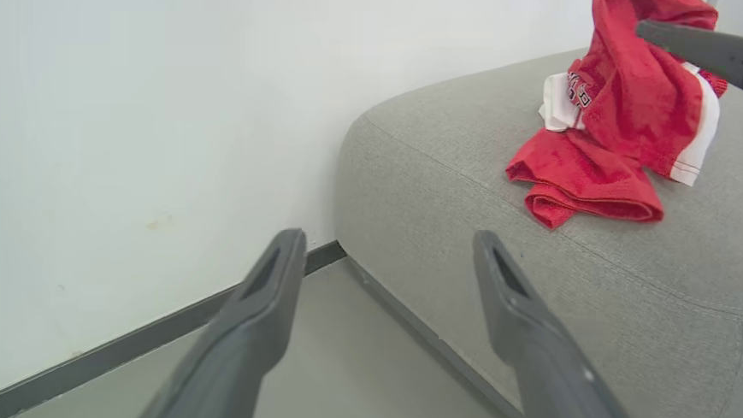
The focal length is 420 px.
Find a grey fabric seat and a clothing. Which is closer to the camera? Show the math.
Grey fabric seat: pixel (663, 289), depth ~ 34.7 cm
Clothing: pixel (633, 101), depth ~ 39.2 cm
Comparison: 34.7 < 39.2
Answer: grey fabric seat
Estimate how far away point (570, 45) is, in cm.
96.1
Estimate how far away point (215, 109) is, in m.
0.529
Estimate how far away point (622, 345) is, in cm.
36.0
